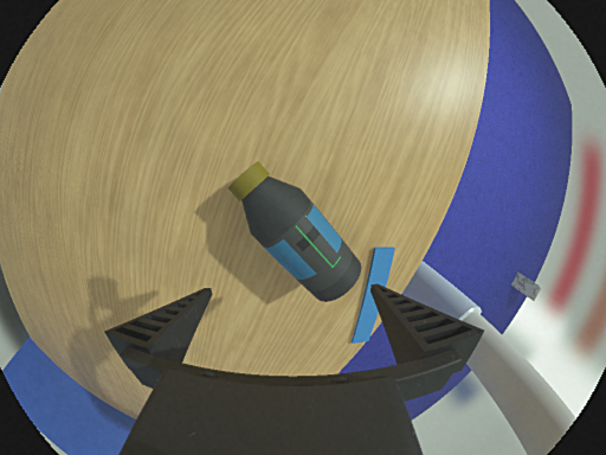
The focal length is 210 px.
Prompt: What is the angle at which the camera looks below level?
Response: 71°

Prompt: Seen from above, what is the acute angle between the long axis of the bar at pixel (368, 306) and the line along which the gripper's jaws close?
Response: 84°

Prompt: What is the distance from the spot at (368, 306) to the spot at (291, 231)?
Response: 5.9 inches

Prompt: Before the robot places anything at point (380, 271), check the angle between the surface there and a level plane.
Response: 0°

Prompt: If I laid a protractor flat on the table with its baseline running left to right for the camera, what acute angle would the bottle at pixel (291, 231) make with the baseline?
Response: 51°

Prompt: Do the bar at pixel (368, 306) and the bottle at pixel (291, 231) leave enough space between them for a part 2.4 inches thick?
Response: No

